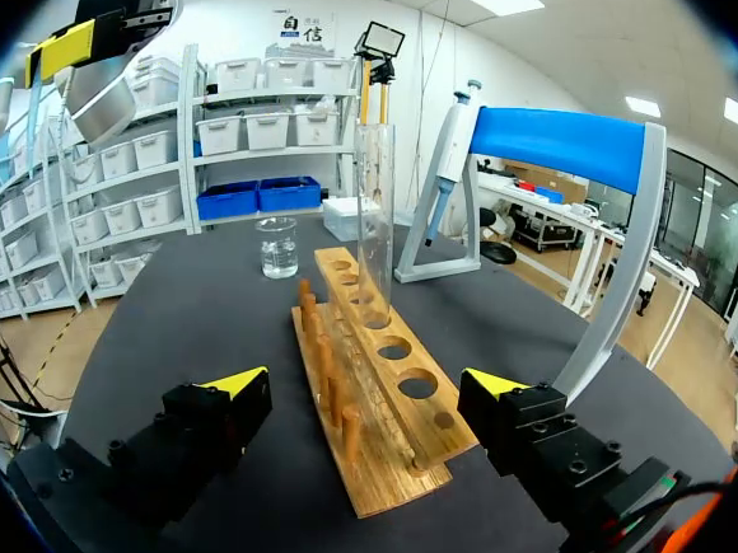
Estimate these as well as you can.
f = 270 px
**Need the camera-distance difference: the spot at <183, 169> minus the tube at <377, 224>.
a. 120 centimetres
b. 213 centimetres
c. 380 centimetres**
a

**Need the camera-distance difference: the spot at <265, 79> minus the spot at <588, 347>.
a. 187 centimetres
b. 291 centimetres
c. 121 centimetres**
c

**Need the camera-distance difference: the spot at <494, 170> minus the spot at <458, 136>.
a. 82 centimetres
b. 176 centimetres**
b

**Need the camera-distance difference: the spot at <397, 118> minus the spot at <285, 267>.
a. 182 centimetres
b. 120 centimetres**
a

